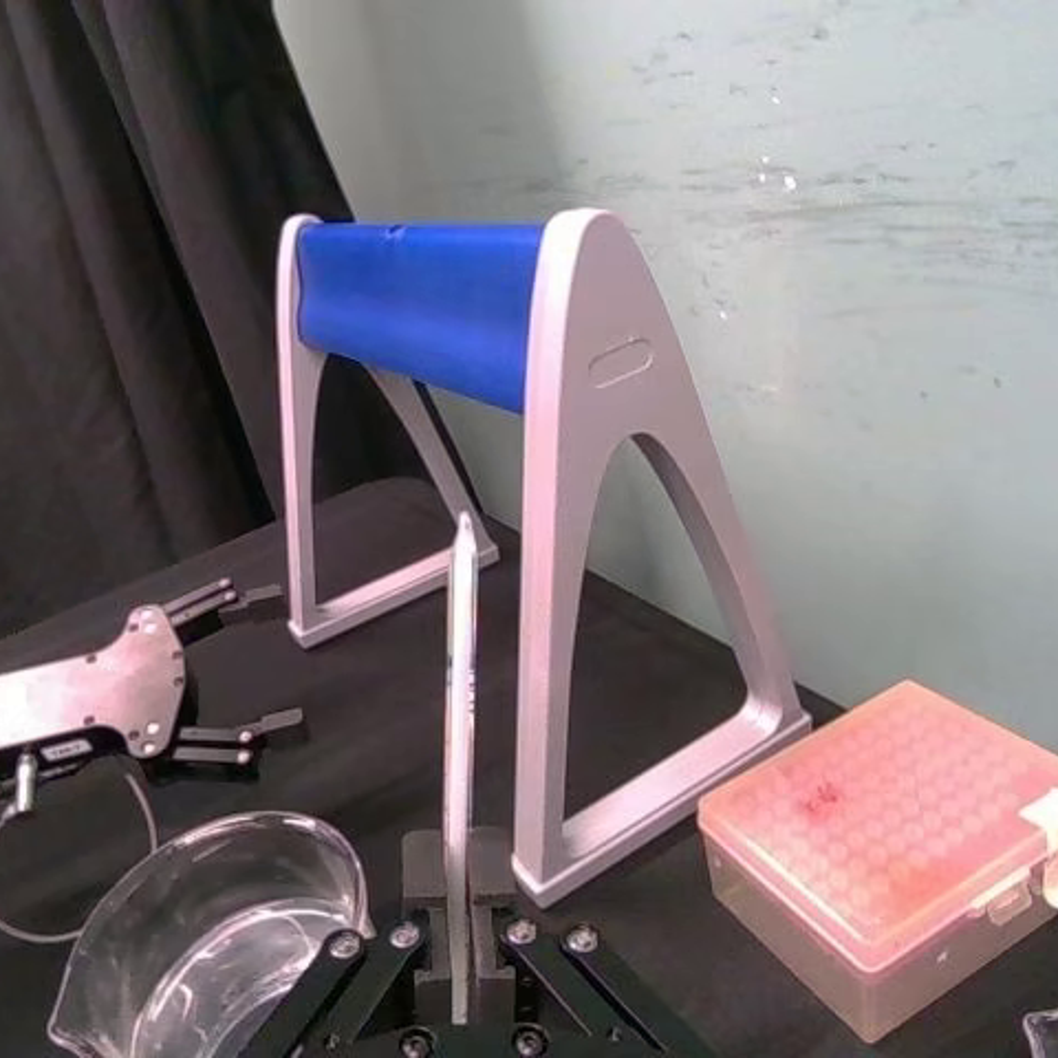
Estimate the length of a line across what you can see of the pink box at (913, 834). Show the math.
Physical span ≈ 12.6 cm
Opposite edges: (761, 938), (1042, 747)
Span in pixels = √((1042 - 761)² + (938 - 747)²) = 340 px
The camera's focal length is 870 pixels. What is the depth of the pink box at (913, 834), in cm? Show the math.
Distance = focal length × physical span / span in pixels = 870 × 12.6 / 340 = 32.2 cm
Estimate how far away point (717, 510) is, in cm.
35.3
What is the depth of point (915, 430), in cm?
63.8
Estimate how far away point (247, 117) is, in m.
0.921
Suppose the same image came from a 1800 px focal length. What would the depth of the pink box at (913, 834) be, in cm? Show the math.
Distance = focal length × physical span / span in pixels = 1800 × 12.6 / 340 = 66.7 cm
